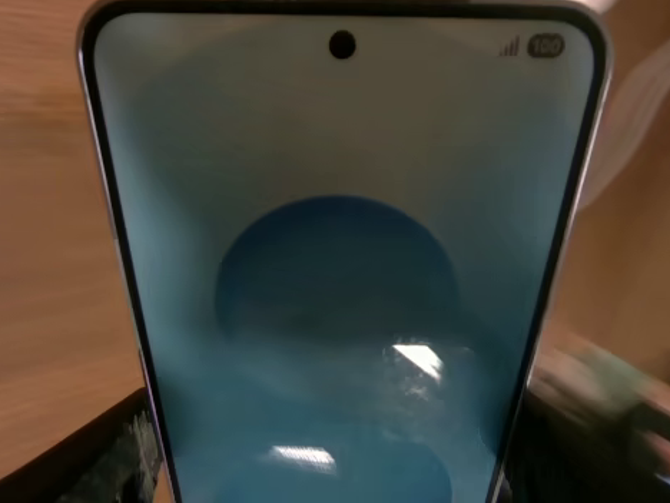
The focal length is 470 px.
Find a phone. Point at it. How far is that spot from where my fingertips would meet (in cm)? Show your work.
Where the fingertips would meet: pixel (332, 410), depth ≈ 9.5 cm
Phone: pixel (344, 136), depth ≈ 7.0 cm
Ahead = object depth − fingertip depth = 7.0 − 9.5 = -2.5 cm
Right of the fingertips ≈ 0.2 cm
Down from the fingertips ≈ -5.0 cm
Straight-line distance = √(ahead² + right² + down²) = √((-2.5)² + 0.2² + (-5.0)²) = 5.6 cm
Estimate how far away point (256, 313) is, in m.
0.082
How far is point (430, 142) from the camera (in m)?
0.069
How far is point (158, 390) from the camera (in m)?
0.089
